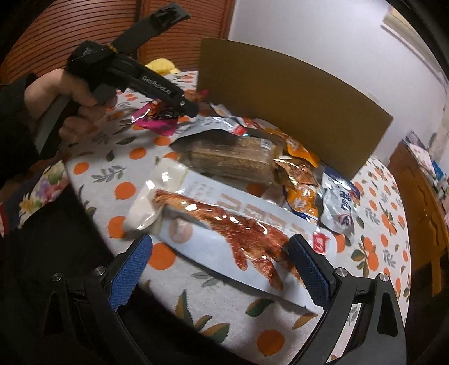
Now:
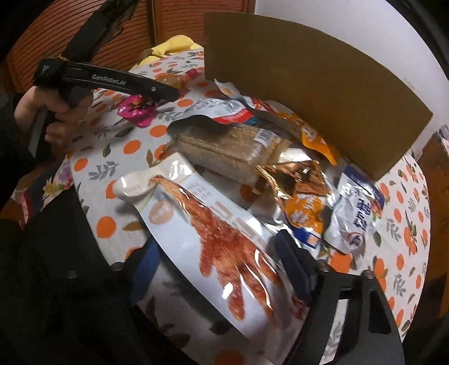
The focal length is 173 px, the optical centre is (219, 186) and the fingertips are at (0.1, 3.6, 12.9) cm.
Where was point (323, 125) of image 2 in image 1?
[302, 138]
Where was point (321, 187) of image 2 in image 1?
[312, 180]
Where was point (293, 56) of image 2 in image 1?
[279, 82]
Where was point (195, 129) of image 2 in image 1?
[207, 142]
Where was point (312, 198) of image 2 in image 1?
[307, 189]
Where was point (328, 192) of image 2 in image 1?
[317, 185]
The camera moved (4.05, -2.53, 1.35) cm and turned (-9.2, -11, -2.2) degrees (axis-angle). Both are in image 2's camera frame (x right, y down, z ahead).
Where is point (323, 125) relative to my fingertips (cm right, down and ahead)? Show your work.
Match in image 1: (302, 138)
Lens distortion: too large to triangulate
Depth by eye ≈ 17.1 cm
Right of the camera ≈ 12.4 cm
Down from the camera ≈ -7.2 cm
From the fingertips = (right, down, depth) − fingertips = (12.4, -7.2, 17.1) − (0.1, 3.6, 12.9) = (12.3, -10.8, 4.2) cm
If I closed now, would that point be between the fingertips? no
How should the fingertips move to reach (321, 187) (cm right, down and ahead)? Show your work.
Match in image 1: (312, 180)
Lens distortion: large, but it has little effect on this depth
Corrected for the turn = (312, 180) rotated by (9.2, 11, 2.2) degrees = (364, 154)
Parallax in x = 364 − 321 = 43 px
Pixels from centre = 364 − 219 = 145 px
Depth = (focal length × move right − pixels from centre × move ahead) / parallax = (173 × 4.05 − 145 × 1.35) / 43 = (700.65 − 195.75) / 43 = 504.9 / 43 = 11.7 cm
Right of the camera ≈ 7.8 cm
Down from the camera ≈ 0.1 cm
From the fingertips = (right, down, depth) − fingertips = (7.8, 0.1, 11.7) − (0.1, 3.6, 12.9) = (7.7, -3.5, -1.2) cm
If I closed now, would that point be between the fingertips? no
